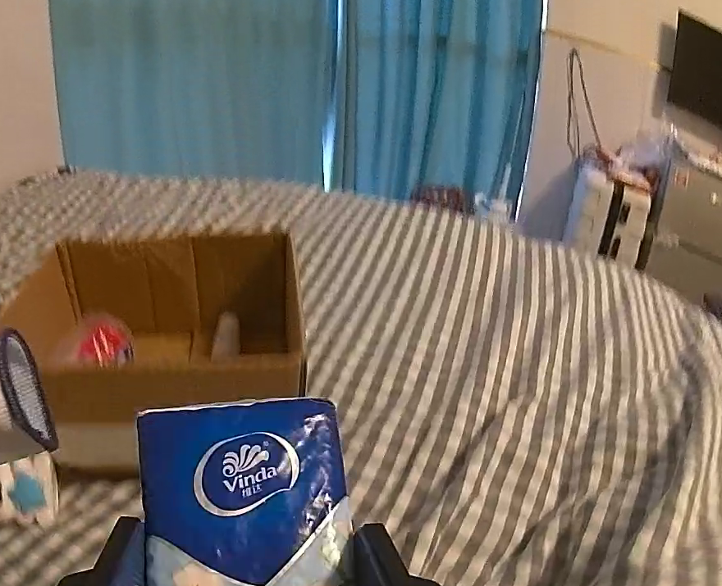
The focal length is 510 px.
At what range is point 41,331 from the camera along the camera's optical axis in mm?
353

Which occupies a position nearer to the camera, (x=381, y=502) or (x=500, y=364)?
(x=381, y=502)

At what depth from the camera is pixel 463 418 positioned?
38.3 centimetres

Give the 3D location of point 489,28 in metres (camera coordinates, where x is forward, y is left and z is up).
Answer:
(2.032, -0.629, 1.215)

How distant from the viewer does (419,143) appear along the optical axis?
2361mm

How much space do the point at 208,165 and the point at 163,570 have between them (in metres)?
1.54

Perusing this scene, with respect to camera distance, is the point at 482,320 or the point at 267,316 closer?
the point at 267,316

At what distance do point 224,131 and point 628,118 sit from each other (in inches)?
65.00

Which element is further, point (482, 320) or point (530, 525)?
point (482, 320)

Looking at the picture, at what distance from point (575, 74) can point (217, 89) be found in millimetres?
1476

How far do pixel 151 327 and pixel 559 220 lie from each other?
2.10 meters

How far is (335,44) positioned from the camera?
2226 millimetres

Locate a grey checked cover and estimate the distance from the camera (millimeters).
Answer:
[540, 466], 347 millimeters

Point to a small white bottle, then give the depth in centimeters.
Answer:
(226, 335), 43.6 centimeters

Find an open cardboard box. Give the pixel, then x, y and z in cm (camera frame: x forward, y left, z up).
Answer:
[171,376], at (27.0, 10.7, -4.6)

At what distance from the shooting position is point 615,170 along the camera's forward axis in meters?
1.73

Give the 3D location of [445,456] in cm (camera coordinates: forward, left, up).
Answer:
(35.3, -6.5, -11.6)

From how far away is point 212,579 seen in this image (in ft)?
0.29

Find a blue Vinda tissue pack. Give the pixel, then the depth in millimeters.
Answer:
[253,548], 95 millimeters

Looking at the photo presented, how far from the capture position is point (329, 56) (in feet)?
7.32

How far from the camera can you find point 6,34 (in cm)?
65.8
